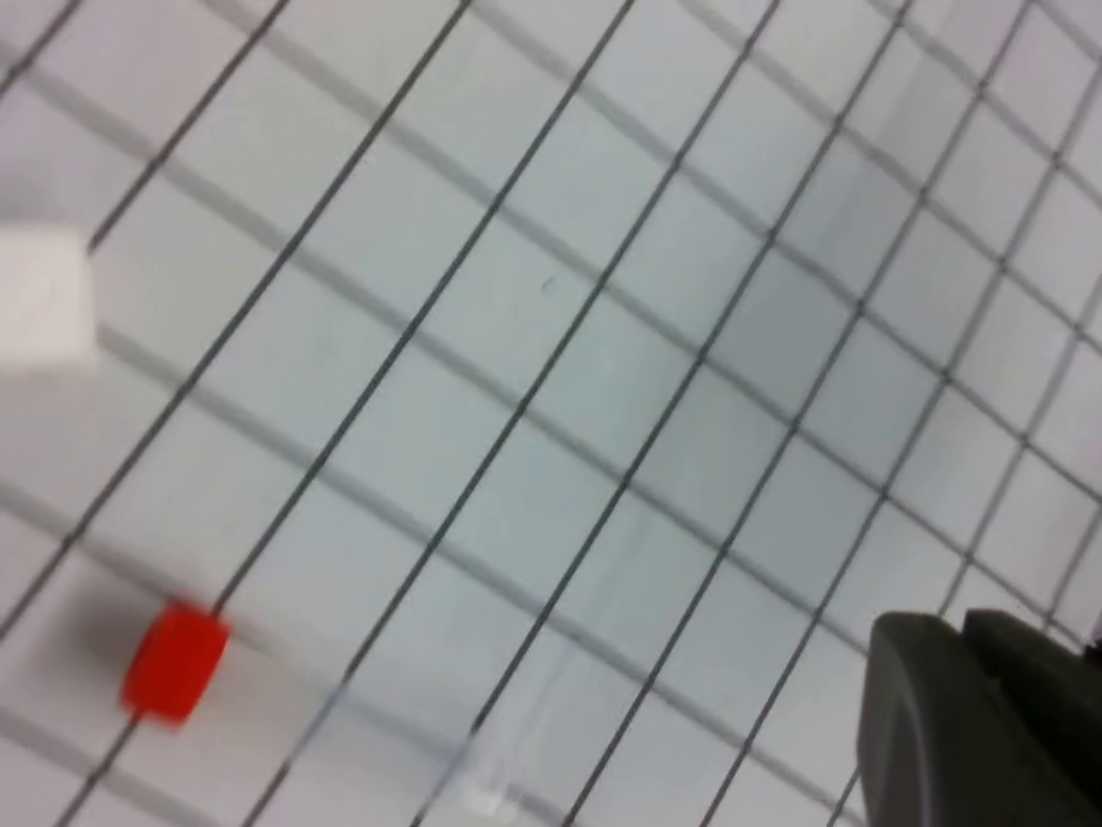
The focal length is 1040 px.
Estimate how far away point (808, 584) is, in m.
0.354
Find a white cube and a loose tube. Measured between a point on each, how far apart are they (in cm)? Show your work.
White cube: at (37, 292), depth ~ 26.2 cm
Loose tube: at (174, 659), depth ~ 28.0 cm
Offset across the image ~ 9.9 cm
Depth offset = 28.0 - 26.2 = 1.8 cm
Distance = sqrt(offset across the image**2 + depth offset**2) = sqrt(9.9**2 + 1.8**2) = 10.1 cm
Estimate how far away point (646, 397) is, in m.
0.344
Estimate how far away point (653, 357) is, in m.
0.346
